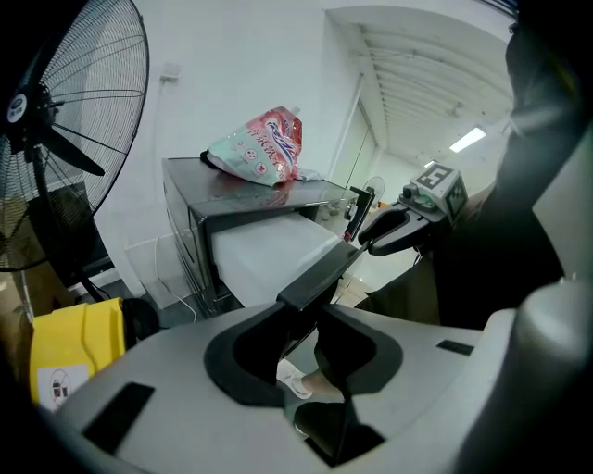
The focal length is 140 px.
The surface at 295,131 and the surface at 208,180 are 28.8 cm apart.
The surface at 308,188 has a depth from the camera of 35.6 cm.
In camera coordinates, the surface at 266,313 has a depth of 7.8 cm.
The surface at 295,131 and the surface at 208,180 differ in depth, and the closer of them is the surface at 208,180.
The surface at 361,164 and the surface at 215,125 differ in depth, and the closer of them is the surface at 215,125.
The depth of the surface at 309,123 is 112.0 cm.
The surface at 308,188 and the surface at 309,123 sit about 122.2 cm from each other.
